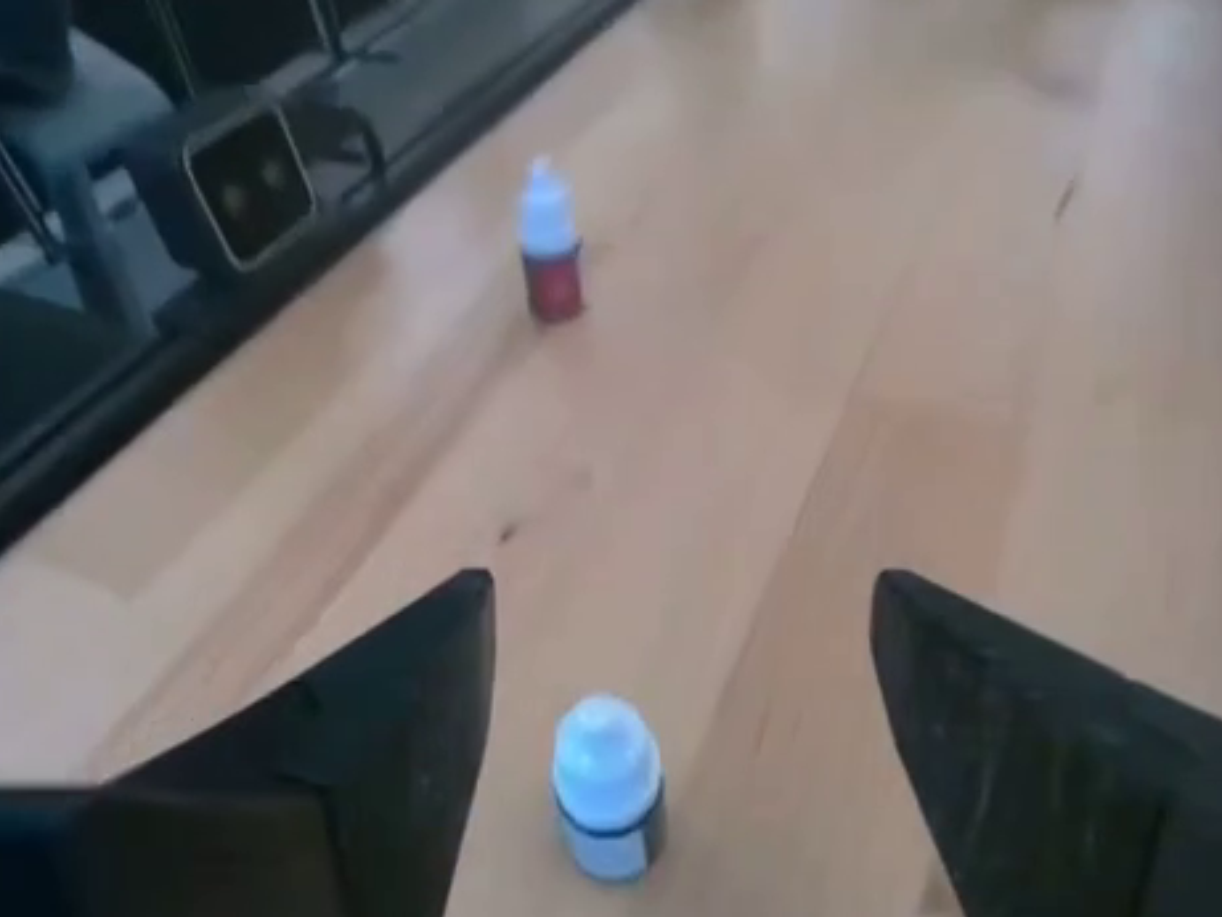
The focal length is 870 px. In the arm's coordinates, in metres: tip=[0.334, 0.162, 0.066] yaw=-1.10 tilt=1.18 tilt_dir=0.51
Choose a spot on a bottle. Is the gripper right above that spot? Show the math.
Bottle: at (611, 785)
Where the gripper would land: (702, 859)
Offset right in the image ≈ -0.015 m
Offset up in the image ≈ -0.003 m
Image right, in the arm's axes = (cos(yaw), sin(yaw)) = (cos(-1.10), sin(-1.10)) = (0.454, -0.891)
Image up, in the arm's axes = (-sin(yaw), cos(yaw)) = (0.891, 0.454)
Move = offset right × image right + offset up × image up = -0.015 × (0.454, -0.891) + (-0.003) × (0.891, 0.454) = (-0.009, 0.012) m
Goal = tip + move = (0.334, 0.162) + (-0.009, 0.012) = (0.325, 0.174) m
Length of the move = √((-0.009)² + 0.012²) = 0.015 m
Lined up (within 0.02 m)? 0.015 < 0.02, so yes
